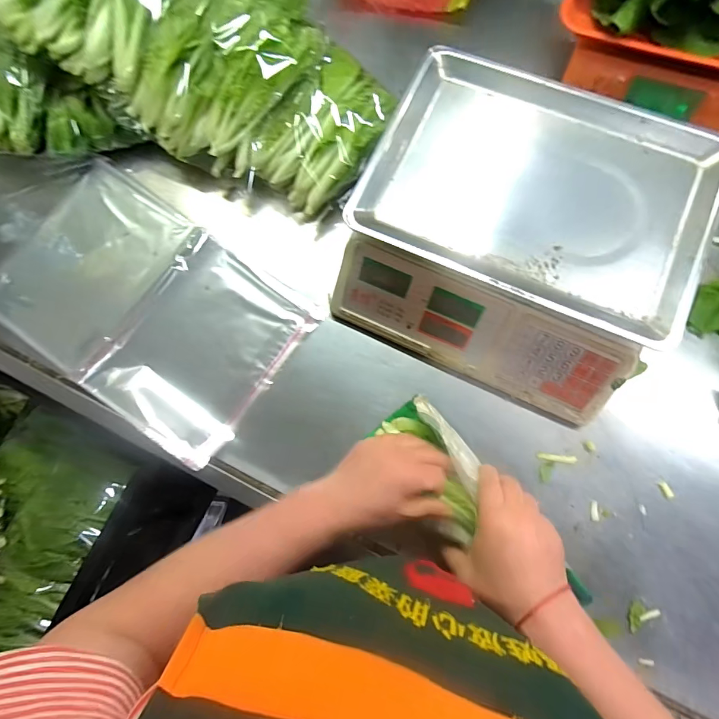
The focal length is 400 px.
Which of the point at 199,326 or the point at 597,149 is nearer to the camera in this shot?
the point at 597,149

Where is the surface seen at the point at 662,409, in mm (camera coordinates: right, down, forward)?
(374, 63, 475)

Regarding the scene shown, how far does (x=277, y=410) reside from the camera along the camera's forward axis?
1.569ft

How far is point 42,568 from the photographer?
0.550 metres

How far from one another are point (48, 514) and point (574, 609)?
0.651 meters

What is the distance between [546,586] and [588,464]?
0.568 ft

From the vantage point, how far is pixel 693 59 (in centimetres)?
42.3

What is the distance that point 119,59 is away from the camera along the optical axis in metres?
0.506

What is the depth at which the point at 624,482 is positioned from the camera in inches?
17.07

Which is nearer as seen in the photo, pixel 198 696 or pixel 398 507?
pixel 198 696

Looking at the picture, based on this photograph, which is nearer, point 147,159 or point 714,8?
point 714,8

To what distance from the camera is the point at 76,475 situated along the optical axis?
22.99 inches

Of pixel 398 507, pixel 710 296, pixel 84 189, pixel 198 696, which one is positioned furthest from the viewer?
pixel 84 189

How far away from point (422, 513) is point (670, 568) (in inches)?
11.77

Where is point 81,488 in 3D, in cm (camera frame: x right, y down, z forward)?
(-39.1, 18.4, 57.3)

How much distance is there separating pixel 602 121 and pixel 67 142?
0.656 metres

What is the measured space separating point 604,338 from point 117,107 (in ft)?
2.111

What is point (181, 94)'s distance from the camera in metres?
0.493

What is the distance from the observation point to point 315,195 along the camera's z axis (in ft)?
1.644

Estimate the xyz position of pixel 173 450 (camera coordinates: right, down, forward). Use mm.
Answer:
(-204, 102, 446)

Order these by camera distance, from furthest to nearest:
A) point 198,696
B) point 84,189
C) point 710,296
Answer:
point 84,189
point 710,296
point 198,696

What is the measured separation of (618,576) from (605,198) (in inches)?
15.94

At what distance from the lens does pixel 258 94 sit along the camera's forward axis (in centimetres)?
48.0
